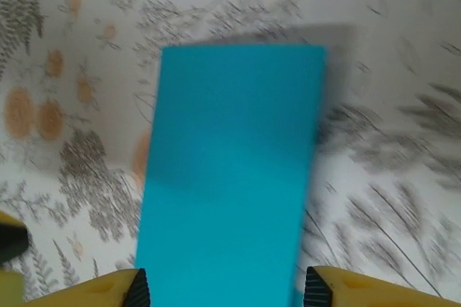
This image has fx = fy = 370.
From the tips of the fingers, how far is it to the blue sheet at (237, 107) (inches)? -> 3.5
